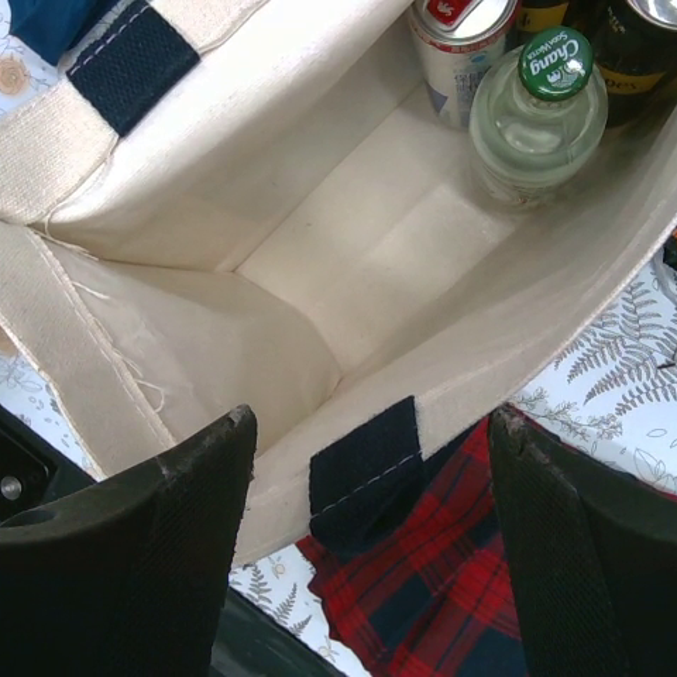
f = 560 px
In standard image coordinates, is the x value of the can located at column 460, row 34 greater than half the image width?
yes
With the least rotation, the arm should get the can located at column 460, row 34 off the edge of the image. Should the camera yaw right or left?
left
